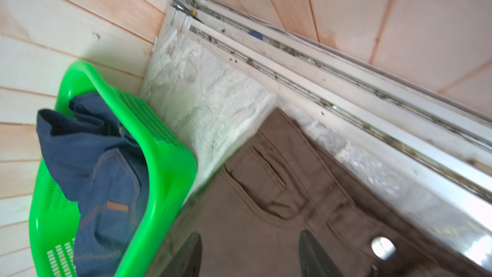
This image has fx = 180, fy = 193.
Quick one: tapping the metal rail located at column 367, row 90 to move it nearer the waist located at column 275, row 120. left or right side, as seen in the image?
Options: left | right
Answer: right
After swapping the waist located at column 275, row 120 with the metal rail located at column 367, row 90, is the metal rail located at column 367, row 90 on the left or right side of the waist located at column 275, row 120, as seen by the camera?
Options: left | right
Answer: left
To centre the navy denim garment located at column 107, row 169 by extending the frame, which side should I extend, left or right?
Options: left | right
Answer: left
